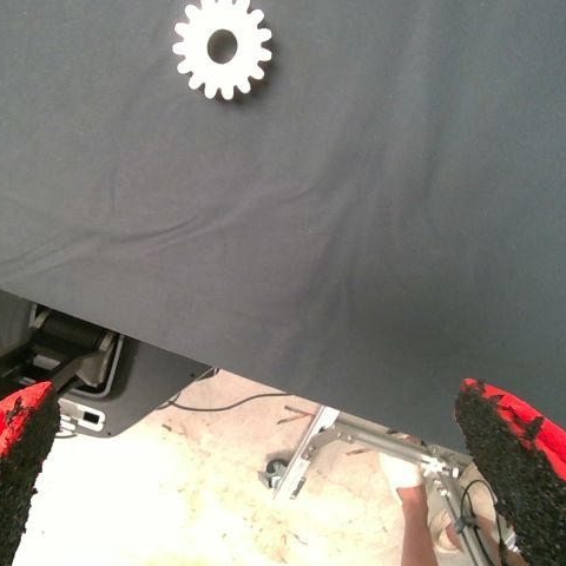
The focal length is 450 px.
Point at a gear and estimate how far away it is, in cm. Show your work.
Position in the image: (218, 17)
Endpoints: (172, 50), (268, 50)
Size in pixels = 268 - 172 = 96 px
Real size ≈ 4.9 cm
Depth = focal length * real size / size in pixels = 450 * 4.9 / 96 = 23.0 cm
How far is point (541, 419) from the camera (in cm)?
7.8
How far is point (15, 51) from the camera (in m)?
0.262
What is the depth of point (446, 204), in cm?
27.4
